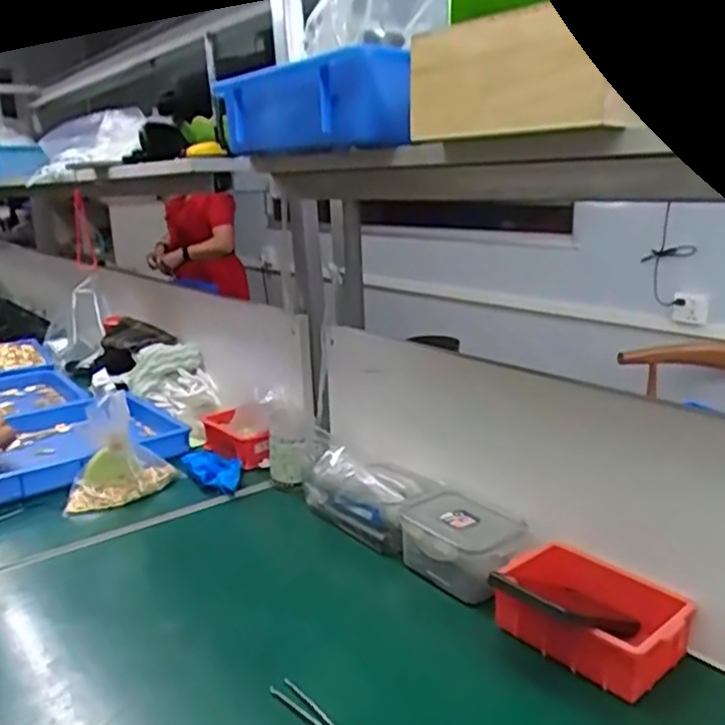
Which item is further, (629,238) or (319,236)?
(629,238)

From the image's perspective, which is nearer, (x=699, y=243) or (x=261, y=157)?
(x=261, y=157)

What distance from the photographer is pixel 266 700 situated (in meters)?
0.553

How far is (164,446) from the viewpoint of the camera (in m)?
1.048

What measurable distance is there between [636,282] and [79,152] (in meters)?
1.588

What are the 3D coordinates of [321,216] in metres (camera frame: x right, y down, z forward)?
(-0.057, -0.204, 0.952)

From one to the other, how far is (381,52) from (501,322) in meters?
1.344

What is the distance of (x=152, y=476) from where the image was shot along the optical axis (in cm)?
95.1

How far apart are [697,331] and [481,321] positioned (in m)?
0.695

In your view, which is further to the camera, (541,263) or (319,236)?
(541,263)

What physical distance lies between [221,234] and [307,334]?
1835 mm

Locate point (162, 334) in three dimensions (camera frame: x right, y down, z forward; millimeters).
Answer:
(-393, -54, 1339)

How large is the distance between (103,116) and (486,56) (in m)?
1.193

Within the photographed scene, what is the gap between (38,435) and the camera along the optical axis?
1.147 meters

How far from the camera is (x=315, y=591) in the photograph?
771mm

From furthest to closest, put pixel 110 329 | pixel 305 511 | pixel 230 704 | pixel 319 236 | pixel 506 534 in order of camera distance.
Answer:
pixel 110 329 > pixel 319 236 > pixel 305 511 > pixel 506 534 > pixel 230 704

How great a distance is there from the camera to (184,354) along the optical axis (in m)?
1.272

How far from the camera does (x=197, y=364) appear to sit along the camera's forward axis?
1275 millimetres

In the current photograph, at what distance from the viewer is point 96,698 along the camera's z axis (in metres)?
0.572

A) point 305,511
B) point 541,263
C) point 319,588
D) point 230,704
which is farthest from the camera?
point 541,263

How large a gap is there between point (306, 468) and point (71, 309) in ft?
3.227

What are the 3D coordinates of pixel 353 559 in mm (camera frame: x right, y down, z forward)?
(-10, 228, 788)

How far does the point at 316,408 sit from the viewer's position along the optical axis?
950 mm
